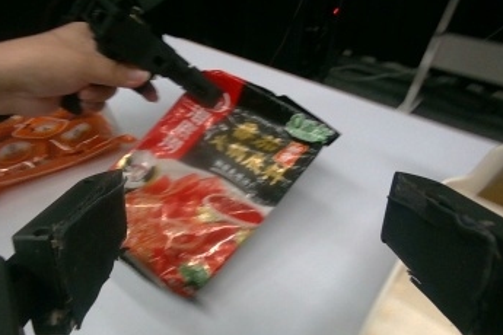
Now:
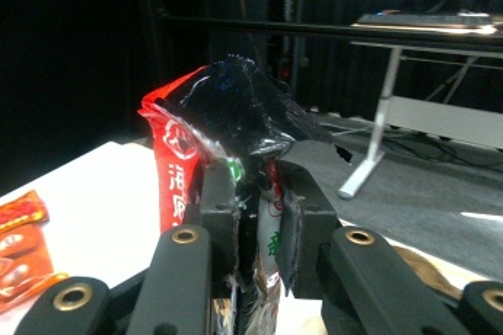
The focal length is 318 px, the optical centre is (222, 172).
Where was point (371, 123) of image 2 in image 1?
[410, 68]
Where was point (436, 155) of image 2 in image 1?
[476, 107]
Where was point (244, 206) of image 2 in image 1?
moved
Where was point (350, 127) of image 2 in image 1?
[386, 72]
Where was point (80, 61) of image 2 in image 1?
out of view
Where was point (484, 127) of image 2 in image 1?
out of view
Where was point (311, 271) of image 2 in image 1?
on the gripper
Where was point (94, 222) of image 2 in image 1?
hidden
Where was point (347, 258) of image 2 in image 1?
on the gripper
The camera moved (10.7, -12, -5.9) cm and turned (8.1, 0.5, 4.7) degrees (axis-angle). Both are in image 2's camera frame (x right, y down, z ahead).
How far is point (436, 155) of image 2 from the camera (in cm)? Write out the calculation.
Match in image 1: (476, 107)
Lens distortion: small
With the camera's turn undone = (476, 107) rotated by (-8.1, -0.5, -4.7) degrees = (462, 133)
Disparity in x = 462 - 436 = 26 px
Pixels from centre = 462 - 222 = 240 px
Depth = (focal length * move right - pixels from centre * move ahead) / disparity = (318 * 10.7 - 240 * (-5.9)) / 26 = (3402.6 - (-1416)) / 26 = 4818.6 / 26 = 185.3 cm
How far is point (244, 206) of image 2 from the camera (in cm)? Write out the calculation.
Match in image 1: it moved, so can't triangulate
Depth by eye ≈ 9.1 cm
